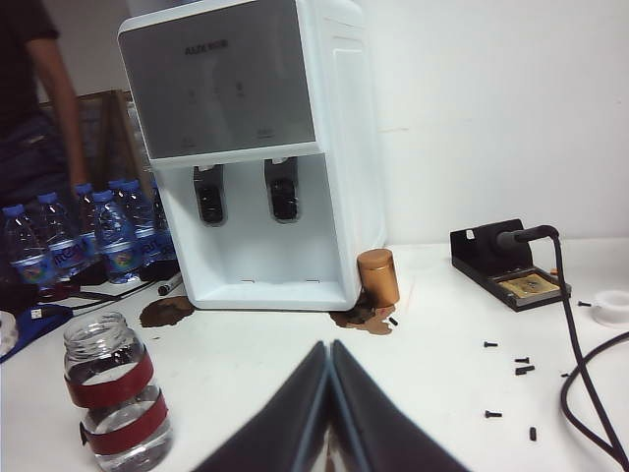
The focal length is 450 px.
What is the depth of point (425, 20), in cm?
66.5
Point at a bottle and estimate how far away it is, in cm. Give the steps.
Pixel: (116, 241)
Opposite edges: (101, 191), (128, 281)
Span in the image = √((128 - 101)² + (281 - 191)²) = 94 px
True span ≈ 16.4 cm
Distance from the camera = focal length · true span / span in the image = 450 · 16.4 / 94 = 78.5 cm
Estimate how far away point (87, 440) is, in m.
0.370
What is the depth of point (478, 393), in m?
0.413
